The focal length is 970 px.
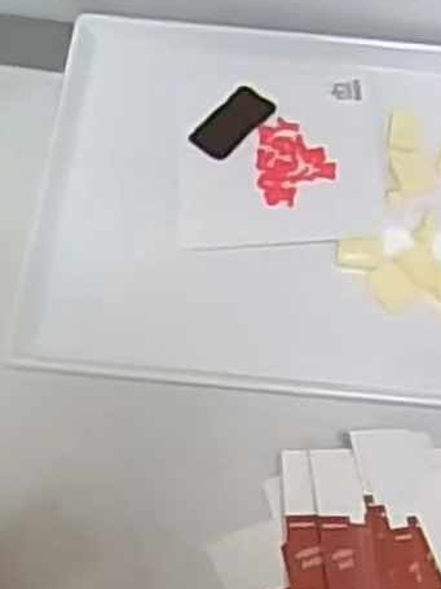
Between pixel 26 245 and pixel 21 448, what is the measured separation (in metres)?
0.160

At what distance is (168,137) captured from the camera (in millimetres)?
797

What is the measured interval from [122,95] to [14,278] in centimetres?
18.9

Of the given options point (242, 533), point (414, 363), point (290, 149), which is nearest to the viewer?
point (242, 533)

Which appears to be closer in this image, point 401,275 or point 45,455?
point 45,455

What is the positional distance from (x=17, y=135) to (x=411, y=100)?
12.81 inches

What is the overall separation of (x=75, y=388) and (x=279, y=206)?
217mm

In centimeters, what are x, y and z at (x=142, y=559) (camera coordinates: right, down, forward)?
(-5.2, 17.8, 64.1)

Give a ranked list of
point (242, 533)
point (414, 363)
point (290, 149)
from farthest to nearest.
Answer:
1. point (290, 149)
2. point (414, 363)
3. point (242, 533)

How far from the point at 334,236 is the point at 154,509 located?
0.254m

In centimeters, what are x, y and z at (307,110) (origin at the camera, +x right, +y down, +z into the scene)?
(7.1, -15.0, 80.9)

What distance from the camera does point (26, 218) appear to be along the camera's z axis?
2.479 ft

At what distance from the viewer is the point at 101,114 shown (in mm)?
806

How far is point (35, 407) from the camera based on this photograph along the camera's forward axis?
0.687 metres

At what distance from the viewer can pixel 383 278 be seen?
740 millimetres

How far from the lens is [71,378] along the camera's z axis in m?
0.699

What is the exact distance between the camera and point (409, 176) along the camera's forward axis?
780 millimetres

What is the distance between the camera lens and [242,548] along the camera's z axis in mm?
643

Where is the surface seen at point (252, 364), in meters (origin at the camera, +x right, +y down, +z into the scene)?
(0.024, 0.053, 0.726)

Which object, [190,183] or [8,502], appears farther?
[190,183]

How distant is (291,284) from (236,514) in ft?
0.613

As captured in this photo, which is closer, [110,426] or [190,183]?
[110,426]

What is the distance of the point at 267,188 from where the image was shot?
77.7 centimetres
